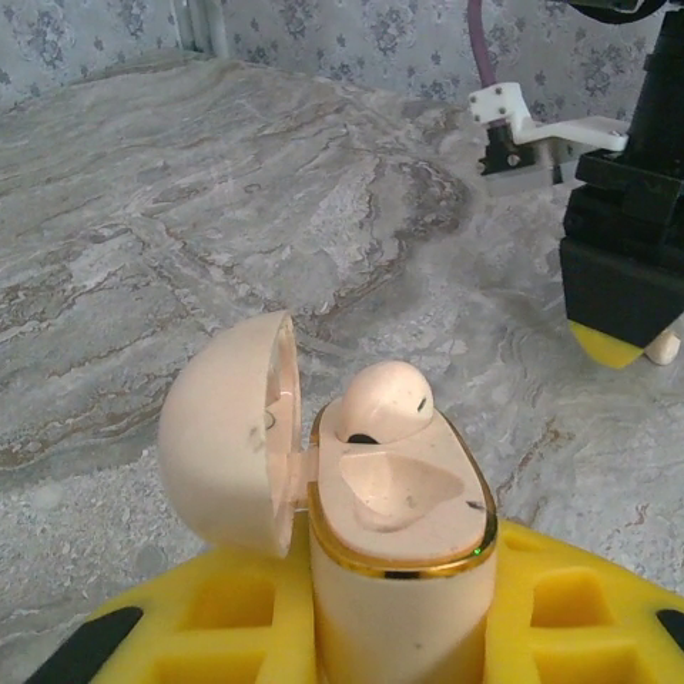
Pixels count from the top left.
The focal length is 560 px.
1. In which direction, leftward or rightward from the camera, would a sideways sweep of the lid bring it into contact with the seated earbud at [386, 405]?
Rightward
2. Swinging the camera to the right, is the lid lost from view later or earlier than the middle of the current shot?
Earlier
